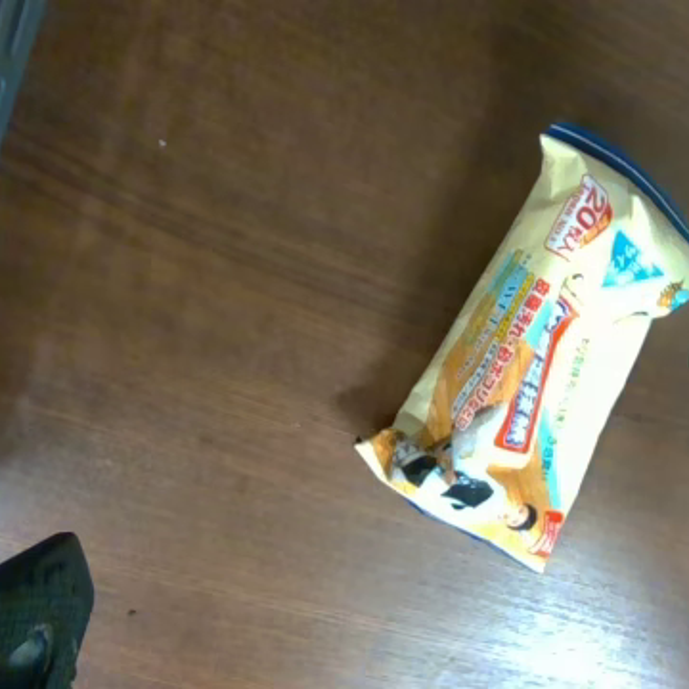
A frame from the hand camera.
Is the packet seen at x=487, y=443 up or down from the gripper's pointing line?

Down.

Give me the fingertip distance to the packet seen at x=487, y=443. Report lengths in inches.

Roughly 8 in.

